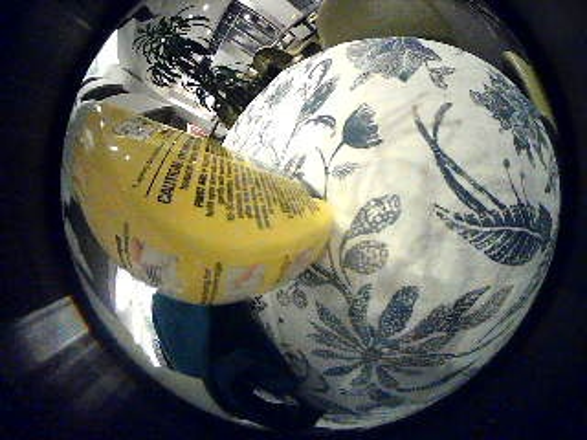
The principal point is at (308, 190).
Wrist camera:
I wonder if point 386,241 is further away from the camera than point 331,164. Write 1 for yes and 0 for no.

0

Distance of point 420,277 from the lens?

1.8 in

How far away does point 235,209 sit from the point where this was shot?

1.5 in

